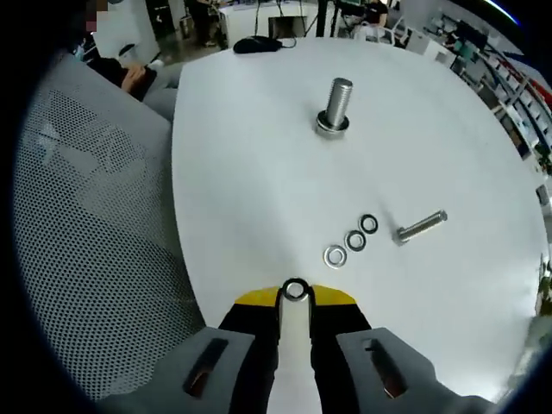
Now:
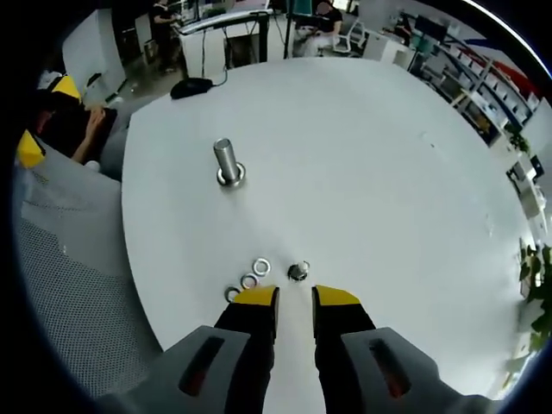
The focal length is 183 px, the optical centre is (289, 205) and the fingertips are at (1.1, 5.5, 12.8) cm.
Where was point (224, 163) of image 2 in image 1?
[336, 105]
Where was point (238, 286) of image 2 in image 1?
[343, 243]
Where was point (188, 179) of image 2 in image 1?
[272, 123]
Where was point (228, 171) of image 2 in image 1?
[336, 115]
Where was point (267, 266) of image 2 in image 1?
[375, 224]
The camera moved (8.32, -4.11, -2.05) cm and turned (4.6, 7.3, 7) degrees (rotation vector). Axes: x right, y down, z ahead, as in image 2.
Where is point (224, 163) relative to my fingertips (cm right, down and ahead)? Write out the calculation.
In image 1: (336, 105)
Lens distortion: too large to triangulate
Depth ≈ 18.1 cm
Right of the camera ≈ -6.8 cm
Down from the camera ≈ -4.4 cm
Offset = (right, down, depth) - fingertips = (-6.8, -4.4, 18.1) - (1.1, 5.5, 12.8) = (-7.9, -9.9, 5.3) cm
Between the fingers? no
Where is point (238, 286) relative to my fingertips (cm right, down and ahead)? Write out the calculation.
In image 1: (343, 243)
Lens distortion: too large to triangulate
Depth ≈ 16.8 cm
Right of the camera ≈ -5.2 cm
Down from the camera ≈ 8.3 cm
Offset = (right, down, depth) - fingertips = (-5.2, 8.3, 16.8) - (1.1, 5.5, 12.8) = (-6.3, 2.8, 4.0) cm
Between the fingers? no
